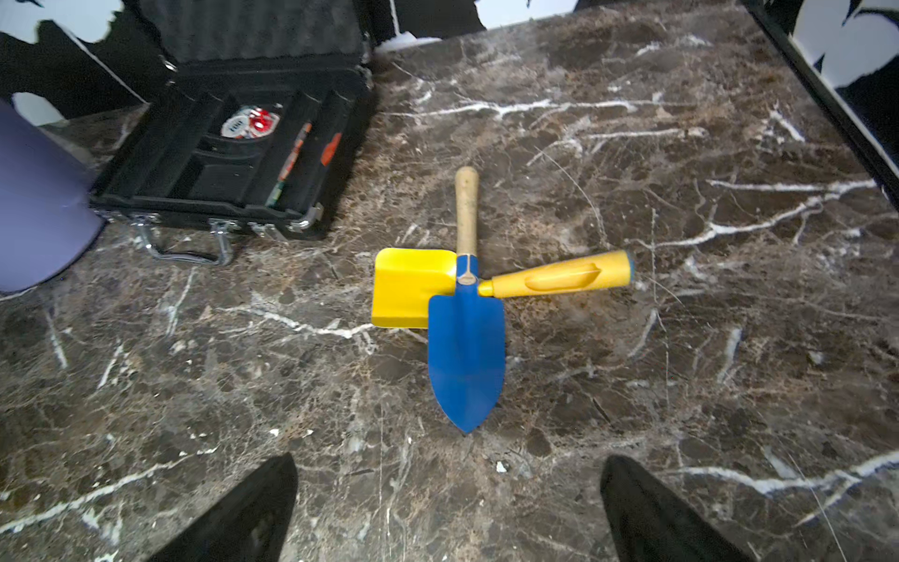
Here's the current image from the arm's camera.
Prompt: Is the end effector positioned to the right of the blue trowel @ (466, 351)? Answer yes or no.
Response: no

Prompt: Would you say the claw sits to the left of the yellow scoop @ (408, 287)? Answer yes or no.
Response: no

